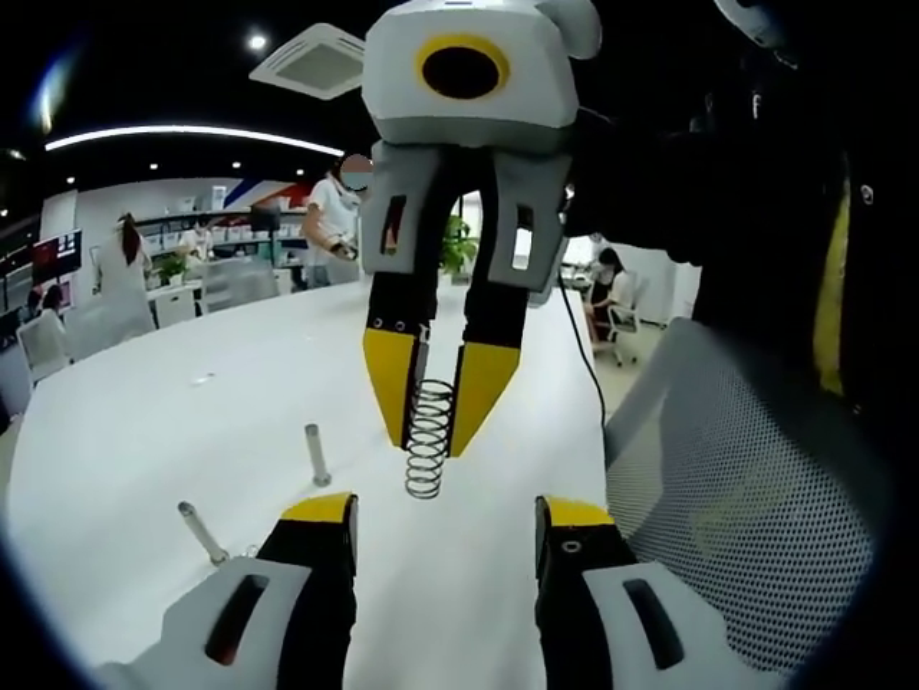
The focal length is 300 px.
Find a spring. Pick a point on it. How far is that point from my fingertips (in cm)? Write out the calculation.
Where the fingertips would meet: pixel (461, 499), depth ~ 11.6 cm
Spring: pixel (422, 437), depth ~ 11.9 cm
Ahead = object depth - fingertip depth = 11.9 - 11.6 = 0.3 cm
Right of the fingertips ~ -1.6 cm
Down from the fingertips ~ -2.6 cm
Total distance = sqrt(ahead**2 + right**2 + down**2) = sqrt(0.3**2 + (-1.6)**2 + (-2.6)**2) = 3.1 cm
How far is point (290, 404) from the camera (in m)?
0.353
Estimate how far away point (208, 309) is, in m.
2.022
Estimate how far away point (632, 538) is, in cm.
18.2
